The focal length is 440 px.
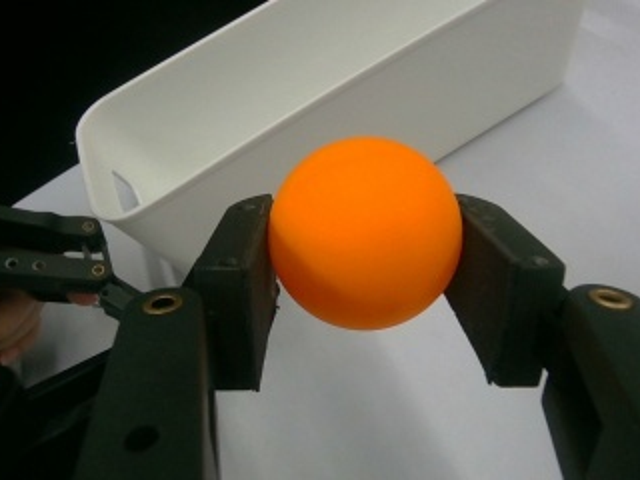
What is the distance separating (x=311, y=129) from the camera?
0.668 feet

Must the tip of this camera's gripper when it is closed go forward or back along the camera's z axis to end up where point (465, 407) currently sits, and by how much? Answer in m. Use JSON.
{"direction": "forward", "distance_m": 0.086}

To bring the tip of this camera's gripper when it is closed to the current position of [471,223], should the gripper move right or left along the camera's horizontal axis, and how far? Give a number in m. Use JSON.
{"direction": "right", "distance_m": 0.020}

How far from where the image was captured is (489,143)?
0.890 ft

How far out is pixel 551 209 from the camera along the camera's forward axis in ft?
0.775

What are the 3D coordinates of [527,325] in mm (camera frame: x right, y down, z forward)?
(37, 15, 76)

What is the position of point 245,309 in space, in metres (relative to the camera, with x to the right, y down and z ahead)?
(-0.013, 0.012, 0.077)

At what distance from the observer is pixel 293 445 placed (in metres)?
0.213

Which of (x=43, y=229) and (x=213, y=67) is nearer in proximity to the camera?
(x=43, y=229)

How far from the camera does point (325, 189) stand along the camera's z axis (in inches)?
3.51

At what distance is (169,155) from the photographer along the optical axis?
28.4 centimetres

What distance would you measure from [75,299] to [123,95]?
0.118 m

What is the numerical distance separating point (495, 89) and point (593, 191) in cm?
7.8

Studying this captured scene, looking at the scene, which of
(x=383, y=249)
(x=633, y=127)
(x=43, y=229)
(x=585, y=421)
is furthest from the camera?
(x=633, y=127)

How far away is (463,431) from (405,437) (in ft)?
0.086

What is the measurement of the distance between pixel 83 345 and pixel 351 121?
0.731 feet

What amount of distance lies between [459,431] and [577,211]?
13.2 cm

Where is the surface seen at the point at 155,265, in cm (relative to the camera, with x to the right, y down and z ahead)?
(-11.3, 1.7, 30.0)

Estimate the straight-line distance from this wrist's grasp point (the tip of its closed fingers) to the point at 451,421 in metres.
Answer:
0.124

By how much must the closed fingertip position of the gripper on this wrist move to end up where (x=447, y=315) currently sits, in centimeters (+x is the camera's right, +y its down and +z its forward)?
(5.4, 3.2, 11.1)

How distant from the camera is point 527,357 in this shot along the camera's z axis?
79 mm

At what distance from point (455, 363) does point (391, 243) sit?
0.483 ft

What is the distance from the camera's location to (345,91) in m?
0.197

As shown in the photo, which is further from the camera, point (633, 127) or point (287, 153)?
point (633, 127)

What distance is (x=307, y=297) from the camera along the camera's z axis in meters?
0.092

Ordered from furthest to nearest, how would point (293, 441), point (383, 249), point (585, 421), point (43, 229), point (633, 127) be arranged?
point (633, 127) > point (293, 441) > point (43, 229) > point (383, 249) > point (585, 421)

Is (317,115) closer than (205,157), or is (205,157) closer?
(317,115)
